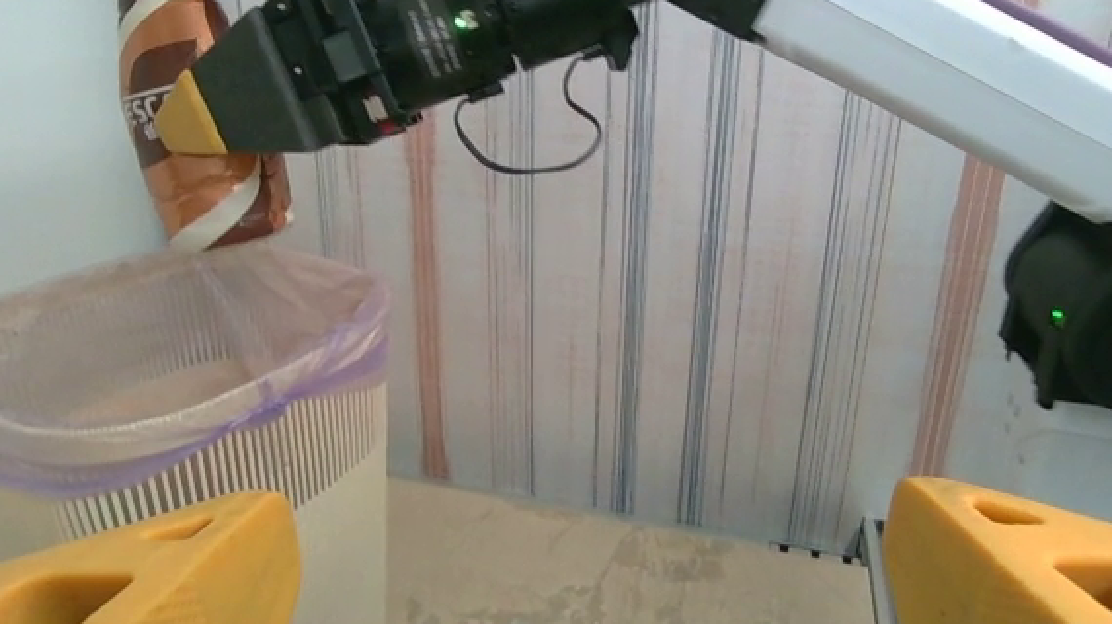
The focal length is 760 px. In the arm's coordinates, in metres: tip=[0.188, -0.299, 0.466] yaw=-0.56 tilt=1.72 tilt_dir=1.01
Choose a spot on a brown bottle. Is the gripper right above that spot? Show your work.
Brown bottle: at (160, 0)
Spot straight below the gripper: below the image
Error right in the image ≈ -0.182 m
Error up in the image ≈ 0.261 m
Image right, in the arm's axes = (cos(yaw), sin(yaw)) = (cos(-0.56), sin(-0.56)) = (0.847, -0.531)
Image up, in the arm's axes = (-sin(yaw), cos(yaw)) = (0.531, 0.847)
Move = error right × image right + error up × image up = -0.182 × (0.847, -0.531) + 0.261 × (0.531, 0.847) = (-0.016, 0.318) m
New position = tip + move = (0.188, -0.299) + (-0.016, 0.318) = (0.172, 0.019) m
Length of the move = √((-0.016)² + 0.318²) = 0.318 m
Lined up (within 0.02 m)? 0.318 ≥ 0.02, so no
